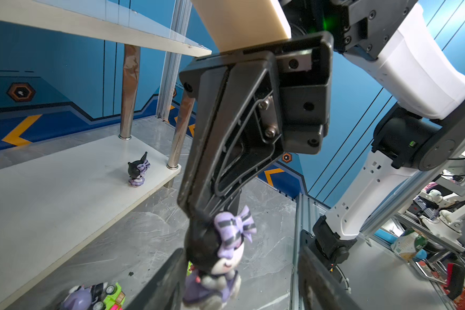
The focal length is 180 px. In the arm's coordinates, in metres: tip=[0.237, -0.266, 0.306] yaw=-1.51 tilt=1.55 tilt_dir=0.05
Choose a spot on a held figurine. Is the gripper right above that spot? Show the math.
Held figurine: at (219, 264)
Spot straight below the gripper: (240, 258)
Offset right in the image ≈ -0.010 m
Offset up in the image ≈ -0.004 m
Image right, in the arm's axes = (cos(yaw), sin(yaw)) = (cos(-1.51), sin(-1.51)) = (0.061, -0.998)
Image up, in the arm's axes = (-sin(yaw), cos(yaw)) = (0.998, 0.061)
Move = offset right × image right + offset up × image up = -0.010 × (0.061, -0.998) + (-0.004) × (0.998, 0.061) = (-0.005, 0.010) m
Goal = tip + move = (0.237, -0.266) + (-0.005, 0.010) = (0.232, -0.256) m
Length of the move = √((-0.005)² + 0.010²) = 0.011 m
Lined up (within 0.02 m)? 0.011 < 0.02, so yes
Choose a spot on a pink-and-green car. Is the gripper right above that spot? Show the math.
Pink-and-green car: at (110, 300)
Spot straight below the gripper: (240, 258)
Offset right in the image ≈ -0.098 m
Offset up in the image ≈ 0.081 m, after correcting for the viewing angle (in raw pixels, the point is below the landing spot)
Image right, in the arm's axes = (cos(yaw), sin(yaw)) = (cos(-1.51), sin(-1.51)) = (0.061, -0.998)
Image up, in the arm's axes = (-sin(yaw), cos(yaw)) = (0.998, 0.061)
Move = offset right × image right + offset up × image up = -0.098 × (0.061, -0.998) + 0.081 × (0.998, 0.061) = (0.075, 0.103) m
Goal = tip + move = (0.237, -0.266) + (0.075, 0.103) = (0.312, -0.163) m
Length of the move = √(0.075² + 0.103²) = 0.127 m
Lined up (within 0.02 m)? 0.127 ≥ 0.02, so no
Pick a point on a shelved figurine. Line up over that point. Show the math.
Shelved figurine: at (137, 170)
Spot straight below the gripper: (240, 258)
Offset right in the image ≈ -0.151 m
Offset up in the image ≈ 0.247 m
Image right, in the arm's axes = (cos(yaw), sin(yaw)) = (cos(-1.51), sin(-1.51)) = (0.061, -0.998)
Image up, in the arm's axes = (-sin(yaw), cos(yaw)) = (0.998, 0.061)
Move = offset right × image right + offset up × image up = -0.151 × (0.061, -0.998) + 0.247 × (0.998, 0.061) = (0.237, 0.166) m
Goal = tip + move = (0.237, -0.266) + (0.237, 0.166) = (0.474, -0.100) m
Length of the move = √(0.237² + 0.166²) = 0.289 m
Lined up before moving (within 0.02 m)? 0.289 ≥ 0.02, so no
